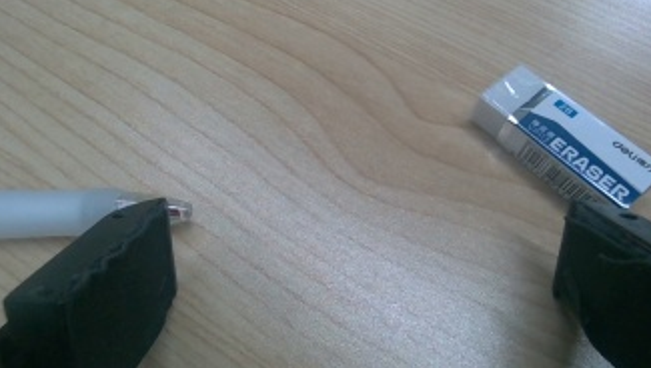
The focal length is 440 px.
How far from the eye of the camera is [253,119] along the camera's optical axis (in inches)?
4.86

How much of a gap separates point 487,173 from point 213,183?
7.2 cm

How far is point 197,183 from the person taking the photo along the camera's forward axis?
114 mm

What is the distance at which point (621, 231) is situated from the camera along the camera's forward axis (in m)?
0.072

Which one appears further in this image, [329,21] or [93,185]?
[329,21]

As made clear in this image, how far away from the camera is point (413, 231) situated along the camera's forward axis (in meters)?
0.107

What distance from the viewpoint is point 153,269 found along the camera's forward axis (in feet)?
0.254

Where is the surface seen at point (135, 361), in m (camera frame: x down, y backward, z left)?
(0.030, -0.073, 0.032)

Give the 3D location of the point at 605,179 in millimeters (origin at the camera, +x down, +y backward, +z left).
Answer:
(-1, -102, -66)

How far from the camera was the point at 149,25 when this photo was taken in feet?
0.466

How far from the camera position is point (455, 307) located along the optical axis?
9.8cm

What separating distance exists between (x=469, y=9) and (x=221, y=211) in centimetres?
10.4

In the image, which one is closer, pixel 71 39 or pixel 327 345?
pixel 327 345

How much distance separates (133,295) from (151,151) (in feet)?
0.186

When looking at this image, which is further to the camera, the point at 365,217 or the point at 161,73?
the point at 161,73

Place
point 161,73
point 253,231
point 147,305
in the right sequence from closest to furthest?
point 147,305 < point 253,231 < point 161,73

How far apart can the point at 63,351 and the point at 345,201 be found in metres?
0.070

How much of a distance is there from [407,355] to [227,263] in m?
0.046

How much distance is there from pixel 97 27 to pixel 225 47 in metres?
0.044

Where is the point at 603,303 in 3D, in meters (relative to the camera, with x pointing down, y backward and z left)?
(0.021, -0.074, -0.048)

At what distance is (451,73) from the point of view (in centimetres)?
13.1

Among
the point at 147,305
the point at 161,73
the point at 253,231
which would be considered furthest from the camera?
the point at 161,73

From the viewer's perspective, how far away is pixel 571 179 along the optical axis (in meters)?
0.106
